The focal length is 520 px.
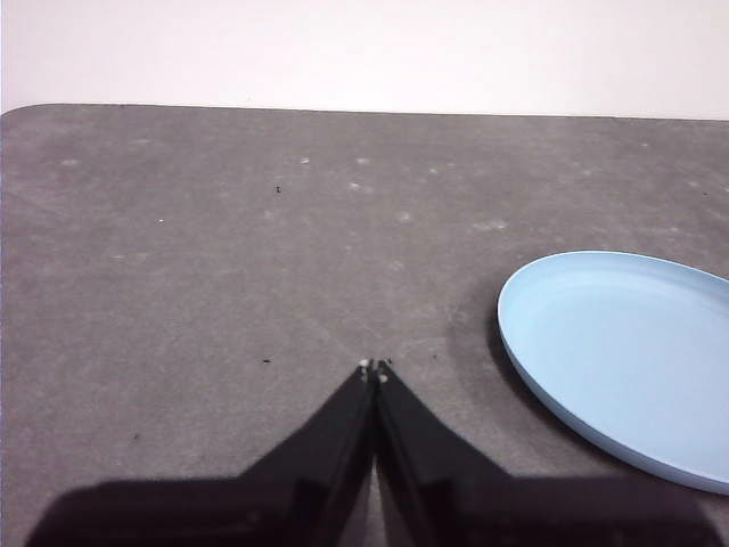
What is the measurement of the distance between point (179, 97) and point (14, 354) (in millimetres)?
508

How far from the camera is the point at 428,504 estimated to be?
0.224ft

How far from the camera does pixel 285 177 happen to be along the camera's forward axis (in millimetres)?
528

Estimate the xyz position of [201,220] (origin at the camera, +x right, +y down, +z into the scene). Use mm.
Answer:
(-145, -45, 436)

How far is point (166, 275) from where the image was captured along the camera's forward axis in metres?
0.364

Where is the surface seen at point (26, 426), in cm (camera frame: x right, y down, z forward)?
(-16.7, 7.3, 25.0)

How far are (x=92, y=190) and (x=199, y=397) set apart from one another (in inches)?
11.37

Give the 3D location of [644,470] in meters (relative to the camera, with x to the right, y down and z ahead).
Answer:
(0.128, 0.092, 0.245)

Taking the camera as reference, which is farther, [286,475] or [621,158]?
[621,158]

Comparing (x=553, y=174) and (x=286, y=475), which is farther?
(x=553, y=174)

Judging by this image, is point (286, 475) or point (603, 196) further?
point (603, 196)

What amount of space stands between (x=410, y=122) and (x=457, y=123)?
6.7 centimetres

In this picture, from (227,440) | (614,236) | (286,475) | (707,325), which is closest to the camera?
(286,475)

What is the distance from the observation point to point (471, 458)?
0.277 ft

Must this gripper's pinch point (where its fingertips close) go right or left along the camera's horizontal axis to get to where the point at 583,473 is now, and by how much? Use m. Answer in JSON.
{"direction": "right", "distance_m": 0.101}

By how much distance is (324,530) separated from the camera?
73 millimetres

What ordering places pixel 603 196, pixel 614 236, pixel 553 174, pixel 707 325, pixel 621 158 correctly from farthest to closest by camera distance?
pixel 621 158
pixel 553 174
pixel 603 196
pixel 614 236
pixel 707 325

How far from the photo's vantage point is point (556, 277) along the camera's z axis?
0.367m

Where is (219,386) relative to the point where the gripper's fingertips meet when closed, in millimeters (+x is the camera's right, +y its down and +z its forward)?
(-83, 34, 147)

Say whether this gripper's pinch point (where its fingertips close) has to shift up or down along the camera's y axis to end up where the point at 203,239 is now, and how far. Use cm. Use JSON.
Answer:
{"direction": "up", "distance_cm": 5.4}

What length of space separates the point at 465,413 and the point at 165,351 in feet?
0.567

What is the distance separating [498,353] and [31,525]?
0.813ft

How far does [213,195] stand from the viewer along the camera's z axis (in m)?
0.479

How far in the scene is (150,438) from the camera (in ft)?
0.816

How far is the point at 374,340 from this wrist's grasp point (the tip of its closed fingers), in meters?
0.189

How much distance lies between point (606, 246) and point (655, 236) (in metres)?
0.061

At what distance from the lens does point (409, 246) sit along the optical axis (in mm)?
425
